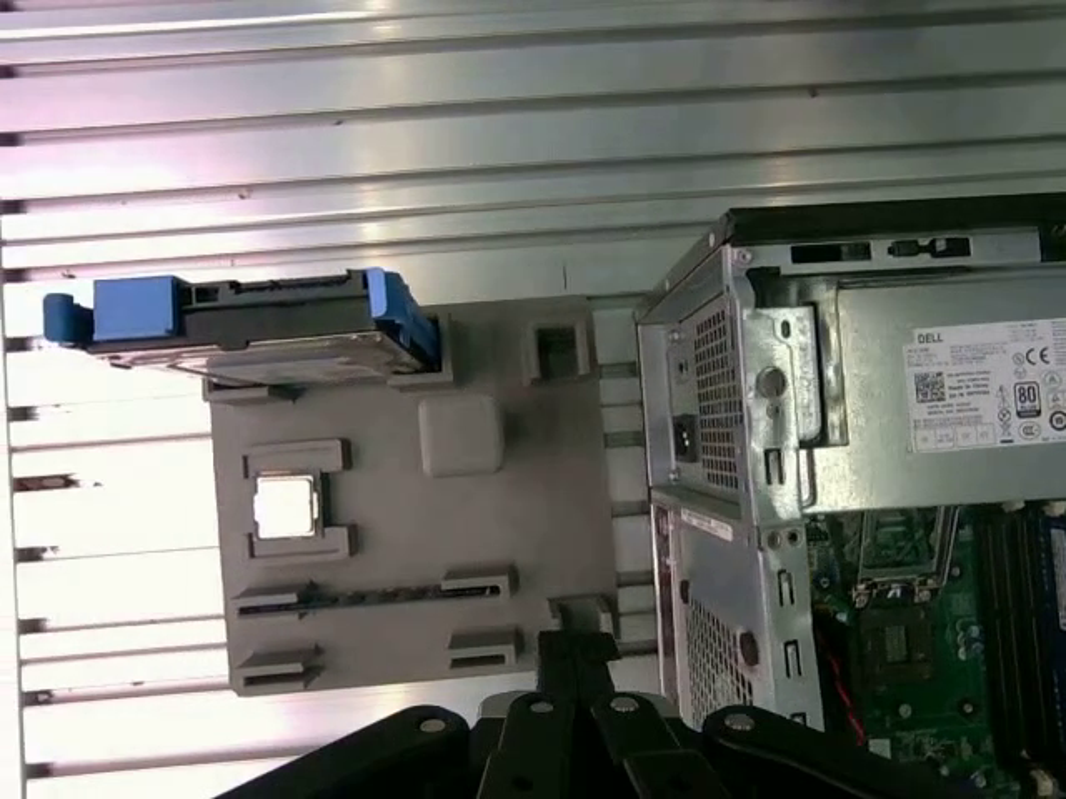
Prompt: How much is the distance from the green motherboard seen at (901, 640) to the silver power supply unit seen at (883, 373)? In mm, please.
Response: ~213 millimetres

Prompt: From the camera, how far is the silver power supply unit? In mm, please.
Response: ~223 millimetres

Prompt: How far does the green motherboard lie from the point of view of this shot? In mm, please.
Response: ~360 millimetres

